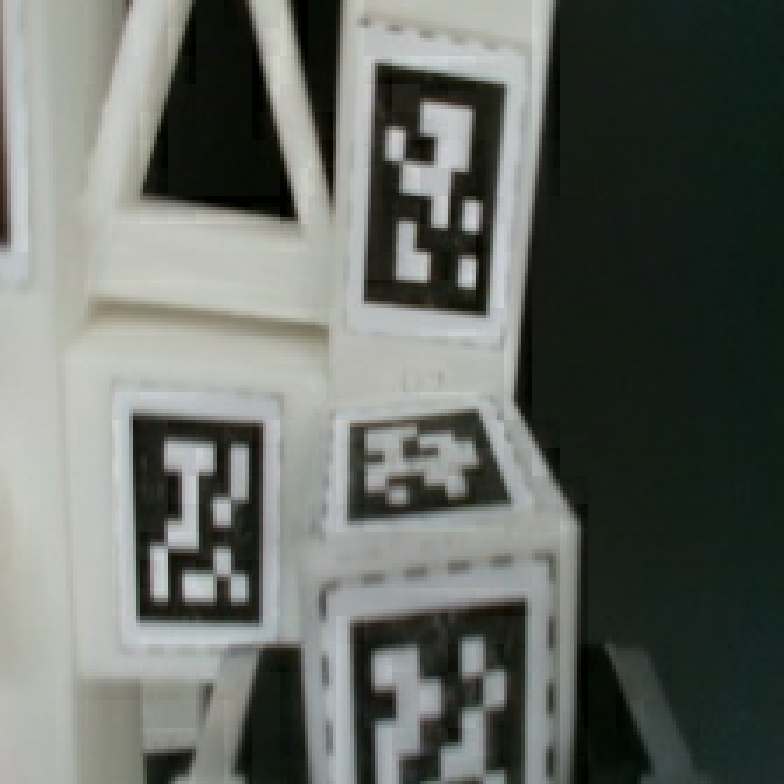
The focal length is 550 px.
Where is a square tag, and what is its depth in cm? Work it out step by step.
Position in the image: (197, 474)
Edge pixels: (120, 518), (278, 518)
Apparent span = 278 - 120 = 158 px
True span ≈ 2.4 cm
Distance = focal length × true span / apparent span = 550 × 2.4 / 158 = 8.4 cm
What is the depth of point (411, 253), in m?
0.083
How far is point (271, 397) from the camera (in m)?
0.086
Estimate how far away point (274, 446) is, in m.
0.087
